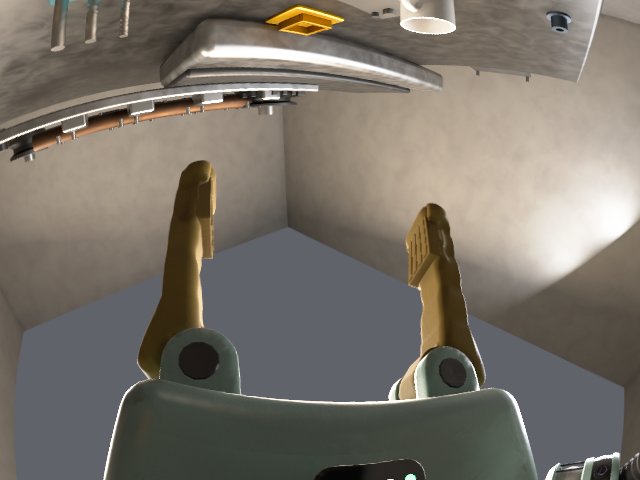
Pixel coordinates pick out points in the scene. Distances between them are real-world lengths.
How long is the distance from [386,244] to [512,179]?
56.01 inches

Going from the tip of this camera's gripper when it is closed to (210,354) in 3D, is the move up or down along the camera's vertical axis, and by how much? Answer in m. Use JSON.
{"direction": "down", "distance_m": 0.043}

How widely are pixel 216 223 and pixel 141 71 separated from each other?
2547 millimetres

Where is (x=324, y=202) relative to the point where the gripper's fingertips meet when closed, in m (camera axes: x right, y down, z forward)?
(0.054, -0.429, 3.118)

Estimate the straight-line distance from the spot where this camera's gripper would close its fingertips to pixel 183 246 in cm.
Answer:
7.2

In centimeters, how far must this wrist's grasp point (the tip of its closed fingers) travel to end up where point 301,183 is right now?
340.7

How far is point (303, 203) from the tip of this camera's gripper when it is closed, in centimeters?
346.4

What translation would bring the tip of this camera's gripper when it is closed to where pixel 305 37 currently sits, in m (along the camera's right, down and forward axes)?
(-0.036, -0.496, 0.430)

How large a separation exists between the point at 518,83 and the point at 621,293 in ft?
5.607

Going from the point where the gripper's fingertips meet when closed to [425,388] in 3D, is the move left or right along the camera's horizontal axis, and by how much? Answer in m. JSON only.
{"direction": "right", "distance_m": 0.027}

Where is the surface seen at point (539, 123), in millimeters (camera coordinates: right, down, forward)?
(1500, -796, 1334)

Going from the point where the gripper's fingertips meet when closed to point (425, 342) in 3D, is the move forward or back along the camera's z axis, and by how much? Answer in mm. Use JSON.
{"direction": "back", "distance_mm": 47}

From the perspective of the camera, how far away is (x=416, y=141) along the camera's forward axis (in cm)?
213.2

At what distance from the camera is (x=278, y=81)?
81.1cm

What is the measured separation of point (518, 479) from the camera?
0.029 m

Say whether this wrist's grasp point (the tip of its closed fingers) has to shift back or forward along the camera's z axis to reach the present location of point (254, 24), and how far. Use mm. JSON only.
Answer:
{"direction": "forward", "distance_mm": 336}

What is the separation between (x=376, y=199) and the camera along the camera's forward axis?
2.666 metres

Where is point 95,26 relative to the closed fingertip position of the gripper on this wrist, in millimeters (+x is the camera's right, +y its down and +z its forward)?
(-272, -241, 43)

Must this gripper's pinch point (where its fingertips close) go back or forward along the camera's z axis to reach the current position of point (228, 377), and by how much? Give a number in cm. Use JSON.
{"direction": "back", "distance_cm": 8.4}

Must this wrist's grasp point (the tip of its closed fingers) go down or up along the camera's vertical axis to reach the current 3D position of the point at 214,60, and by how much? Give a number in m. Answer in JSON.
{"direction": "up", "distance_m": 0.380}
